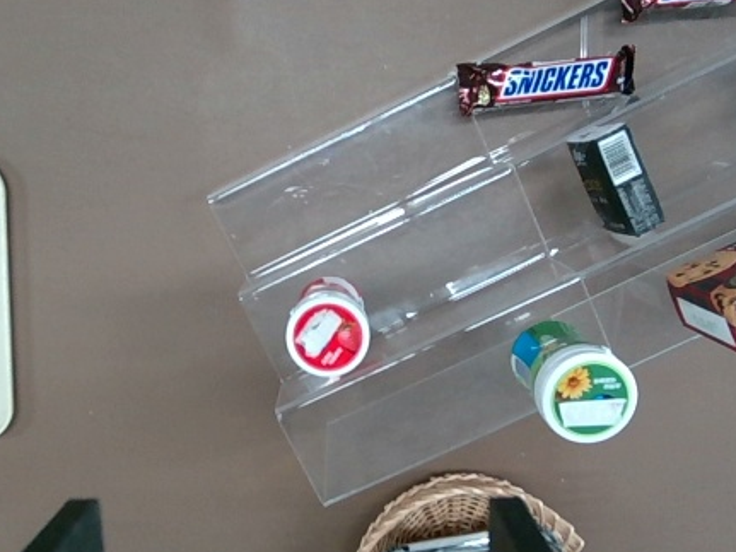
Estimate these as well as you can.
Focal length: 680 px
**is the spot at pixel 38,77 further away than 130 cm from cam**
No.

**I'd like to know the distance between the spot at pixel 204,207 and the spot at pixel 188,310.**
About 9.1 cm.

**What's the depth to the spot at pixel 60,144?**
About 56.1 cm.

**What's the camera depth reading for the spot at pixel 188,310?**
About 58.7 cm.

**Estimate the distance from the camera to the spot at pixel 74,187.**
About 56.8 cm.

